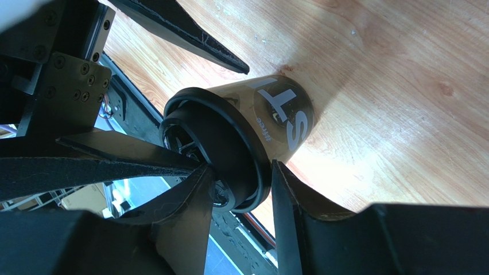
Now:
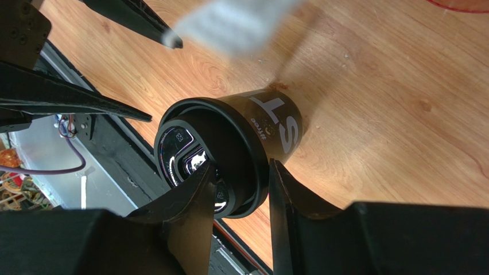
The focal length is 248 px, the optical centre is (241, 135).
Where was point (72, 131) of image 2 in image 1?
[108, 112]
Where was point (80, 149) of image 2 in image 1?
[116, 128]
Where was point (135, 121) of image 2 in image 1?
[157, 103]
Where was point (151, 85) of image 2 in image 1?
[167, 68]
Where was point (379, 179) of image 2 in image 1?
[391, 169]
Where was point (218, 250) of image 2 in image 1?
[237, 228]
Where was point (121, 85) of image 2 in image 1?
[143, 69]
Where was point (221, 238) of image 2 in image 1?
[239, 217]
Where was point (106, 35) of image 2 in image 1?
[126, 20]
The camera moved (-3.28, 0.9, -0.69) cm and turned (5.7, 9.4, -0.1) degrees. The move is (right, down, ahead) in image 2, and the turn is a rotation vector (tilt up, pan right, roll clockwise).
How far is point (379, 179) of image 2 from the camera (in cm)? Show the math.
Same point in image 1: (391, 169)
Lens distortion: small
With the camera's turn undone = (391, 169) rotated by (-5.7, -9.4, 0.1) degrees = (342, 191)
Disparity in x = 342 - 379 = -37 px
Pixels from centre = 342 - 241 = 101 px
Depth = (focal length * move right - pixels from centre * move ahead) / disparity = (248 * (-3.28) - 101 * (-0.69)) / (-37) = (-813.44 - (-69.69)) / (-37) = -743.75 / (-37) = 20.1 cm
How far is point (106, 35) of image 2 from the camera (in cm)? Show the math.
Same point in image 1: (126, 20)
Lens distortion: small
With the camera's turn undone = (126, 20) rotated by (-5.7, -9.4, 0.1) degrees = (79, 39)
Disparity in x = 79 - 106 = -27 px
Pixels from centre = 79 - 241 = -162 px
Depth = (focal length * move right - pixels from centre * move ahead) / disparity = (248 * (-3.28) - (-162) * (-0.69)) / (-27) = (-813.44 - 111.78) / (-27) = -925.22 / (-27) = 34.3 cm
